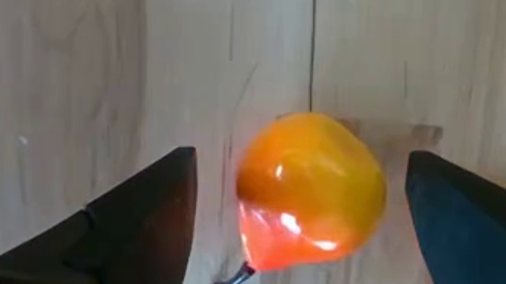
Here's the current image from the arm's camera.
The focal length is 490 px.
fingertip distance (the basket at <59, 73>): not in this picture
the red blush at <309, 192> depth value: 3.7 inches
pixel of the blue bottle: blue bottle not visible
